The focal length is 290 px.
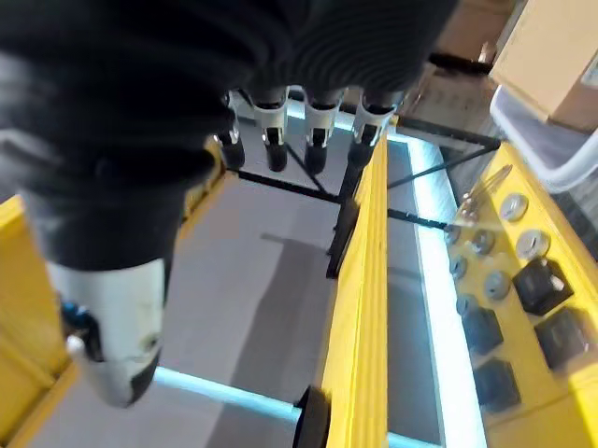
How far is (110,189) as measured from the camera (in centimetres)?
6.2

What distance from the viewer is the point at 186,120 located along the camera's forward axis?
63mm

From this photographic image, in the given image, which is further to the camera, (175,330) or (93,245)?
(175,330)

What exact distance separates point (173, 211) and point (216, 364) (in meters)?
0.94

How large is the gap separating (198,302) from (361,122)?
975 mm

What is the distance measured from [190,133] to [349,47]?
1.88 inches

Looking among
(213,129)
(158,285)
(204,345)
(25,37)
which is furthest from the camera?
(204,345)

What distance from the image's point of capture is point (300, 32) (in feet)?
0.23

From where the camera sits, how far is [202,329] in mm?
967

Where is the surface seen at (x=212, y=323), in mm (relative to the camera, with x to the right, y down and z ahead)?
(-244, 287, 994)

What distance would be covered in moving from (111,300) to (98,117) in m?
0.05

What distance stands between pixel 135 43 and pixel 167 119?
1.4 cm

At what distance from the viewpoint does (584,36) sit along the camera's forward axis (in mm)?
439

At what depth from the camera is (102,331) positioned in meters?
0.08

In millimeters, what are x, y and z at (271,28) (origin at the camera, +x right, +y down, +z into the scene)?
(-3, -43, 61)

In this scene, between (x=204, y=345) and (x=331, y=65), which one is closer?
(x=331, y=65)

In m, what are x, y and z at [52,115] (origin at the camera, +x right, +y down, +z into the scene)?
(-0.042, -0.022, 0.054)

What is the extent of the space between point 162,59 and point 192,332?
100.0cm

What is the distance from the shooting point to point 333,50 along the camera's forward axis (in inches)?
3.07

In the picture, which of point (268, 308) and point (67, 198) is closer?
point (67, 198)

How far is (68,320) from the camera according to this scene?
8.1cm

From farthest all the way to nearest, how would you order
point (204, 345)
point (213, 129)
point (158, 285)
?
point (204, 345)
point (158, 285)
point (213, 129)

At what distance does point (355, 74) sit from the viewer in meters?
0.09
